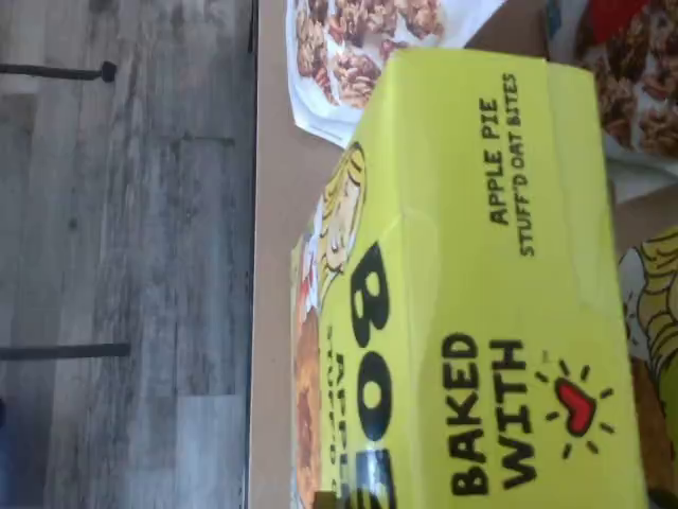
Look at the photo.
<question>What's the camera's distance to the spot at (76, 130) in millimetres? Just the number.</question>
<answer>1044</answer>
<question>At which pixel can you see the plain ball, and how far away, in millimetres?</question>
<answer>Plain ball not visible.</answer>
